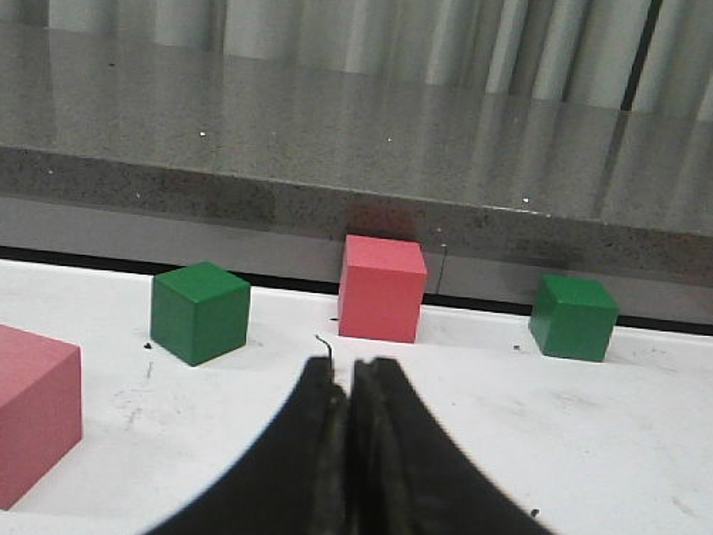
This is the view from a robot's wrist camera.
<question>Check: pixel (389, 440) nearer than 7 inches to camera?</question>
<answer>yes</answer>
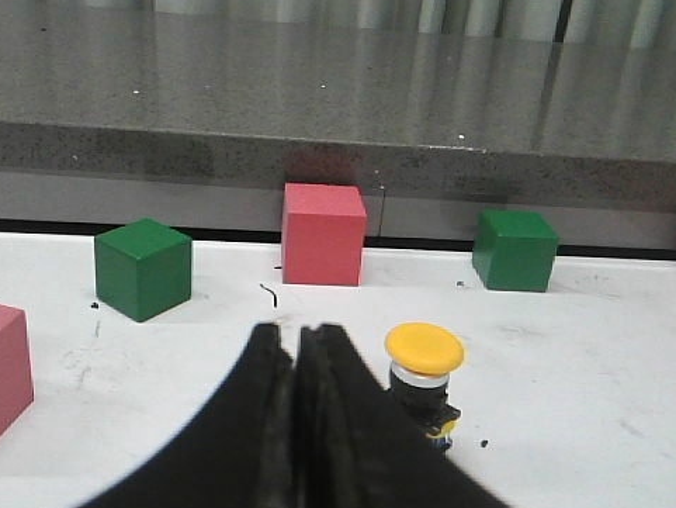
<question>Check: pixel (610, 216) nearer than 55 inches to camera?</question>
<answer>yes</answer>
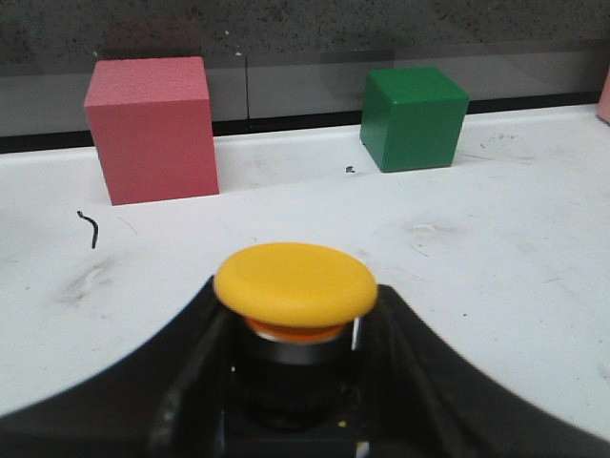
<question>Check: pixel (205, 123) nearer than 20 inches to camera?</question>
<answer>yes</answer>
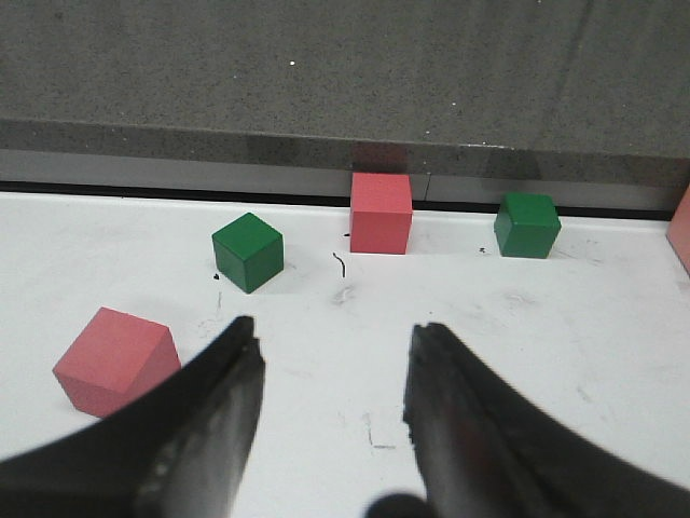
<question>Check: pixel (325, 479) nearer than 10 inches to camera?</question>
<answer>no</answer>
